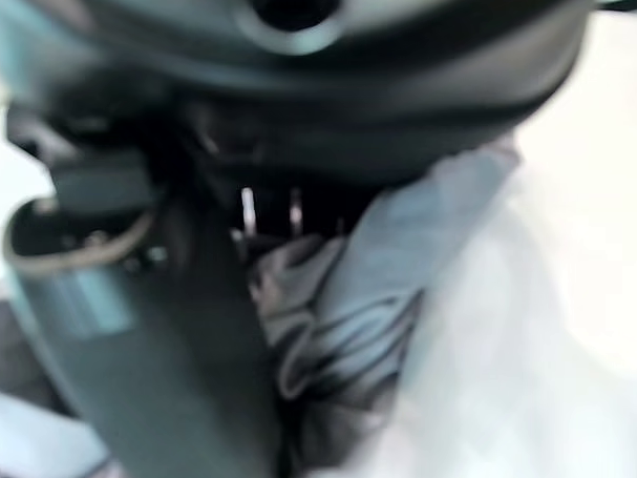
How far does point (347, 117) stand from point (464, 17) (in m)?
0.027

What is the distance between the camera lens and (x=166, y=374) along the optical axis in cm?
7.0

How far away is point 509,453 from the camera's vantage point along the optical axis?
5.43 inches

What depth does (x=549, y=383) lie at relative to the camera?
150mm

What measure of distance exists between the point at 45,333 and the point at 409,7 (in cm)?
9.3

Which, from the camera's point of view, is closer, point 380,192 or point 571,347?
point 380,192

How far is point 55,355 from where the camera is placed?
0.216 ft

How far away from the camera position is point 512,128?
0.265 ft

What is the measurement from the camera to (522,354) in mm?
154

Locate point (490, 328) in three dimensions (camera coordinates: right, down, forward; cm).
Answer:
(8.6, 4.5, 15.6)

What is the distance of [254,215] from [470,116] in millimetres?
72

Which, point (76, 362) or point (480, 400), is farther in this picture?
point (480, 400)

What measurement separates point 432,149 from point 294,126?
0.126ft

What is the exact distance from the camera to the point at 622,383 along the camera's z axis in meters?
0.149

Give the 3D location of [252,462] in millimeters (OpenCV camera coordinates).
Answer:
(-21, 71, 97)

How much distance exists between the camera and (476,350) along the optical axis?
0.152 m

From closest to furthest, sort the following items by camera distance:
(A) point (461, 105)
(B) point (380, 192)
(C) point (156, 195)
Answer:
(C) point (156, 195), (A) point (461, 105), (B) point (380, 192)

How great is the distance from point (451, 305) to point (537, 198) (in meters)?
0.082

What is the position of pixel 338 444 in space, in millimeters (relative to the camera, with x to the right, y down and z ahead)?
(9, 89, 132)

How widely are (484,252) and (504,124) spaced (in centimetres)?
10.0

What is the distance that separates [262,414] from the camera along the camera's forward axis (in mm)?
97

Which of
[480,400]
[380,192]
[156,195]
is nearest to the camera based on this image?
[156,195]

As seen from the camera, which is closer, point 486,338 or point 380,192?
point 380,192
